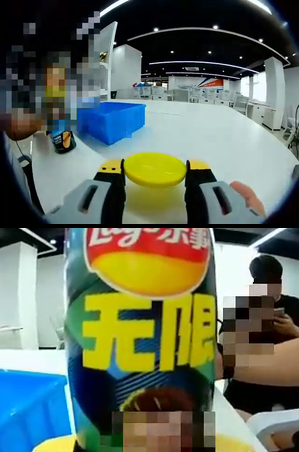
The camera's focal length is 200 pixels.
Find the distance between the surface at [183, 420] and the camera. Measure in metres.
Roughly 0.064 m.

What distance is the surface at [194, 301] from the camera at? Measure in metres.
0.061 m.

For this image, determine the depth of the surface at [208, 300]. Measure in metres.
It's about 0.065 m away.

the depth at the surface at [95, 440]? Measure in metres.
Roughly 0.067 m.

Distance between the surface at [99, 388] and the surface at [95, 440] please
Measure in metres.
Estimated: 0.023 m.

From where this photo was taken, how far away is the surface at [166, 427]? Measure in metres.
The depth is 0.062 m.

